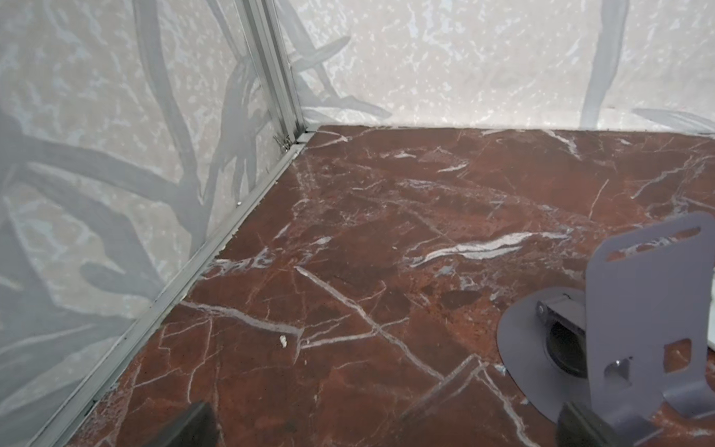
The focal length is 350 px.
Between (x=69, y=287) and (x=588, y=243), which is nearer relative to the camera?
(x=588, y=243)

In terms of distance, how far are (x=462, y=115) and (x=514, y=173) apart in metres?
0.145

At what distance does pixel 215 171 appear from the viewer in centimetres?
41.7

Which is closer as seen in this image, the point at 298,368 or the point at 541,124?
the point at 298,368

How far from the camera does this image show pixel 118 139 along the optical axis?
1.029 ft

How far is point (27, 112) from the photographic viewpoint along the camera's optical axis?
10.13 inches

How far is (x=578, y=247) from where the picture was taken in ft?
0.809

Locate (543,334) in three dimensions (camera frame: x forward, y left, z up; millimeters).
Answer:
(201, -114, -63)

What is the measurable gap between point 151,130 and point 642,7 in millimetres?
485

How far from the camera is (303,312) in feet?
0.818

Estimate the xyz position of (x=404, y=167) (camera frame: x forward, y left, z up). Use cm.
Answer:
(36.3, -5.1, 5.5)

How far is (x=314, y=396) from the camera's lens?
0.670ft

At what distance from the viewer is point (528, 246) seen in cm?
25.5

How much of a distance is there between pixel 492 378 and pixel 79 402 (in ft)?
0.927

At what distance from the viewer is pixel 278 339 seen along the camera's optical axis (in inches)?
9.33

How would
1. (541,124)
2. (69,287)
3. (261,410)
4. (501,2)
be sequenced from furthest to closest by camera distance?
(541,124)
(501,2)
(69,287)
(261,410)

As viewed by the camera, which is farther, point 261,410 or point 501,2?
point 501,2

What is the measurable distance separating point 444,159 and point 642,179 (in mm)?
179

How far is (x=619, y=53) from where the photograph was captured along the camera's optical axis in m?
0.343

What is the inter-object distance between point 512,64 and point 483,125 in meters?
0.076

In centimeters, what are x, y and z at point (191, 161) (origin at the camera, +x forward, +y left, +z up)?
(38.4, 17.4, 6.1)

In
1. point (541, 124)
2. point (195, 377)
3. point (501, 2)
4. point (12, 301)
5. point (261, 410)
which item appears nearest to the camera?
point (261, 410)

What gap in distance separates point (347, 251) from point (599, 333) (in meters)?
0.189
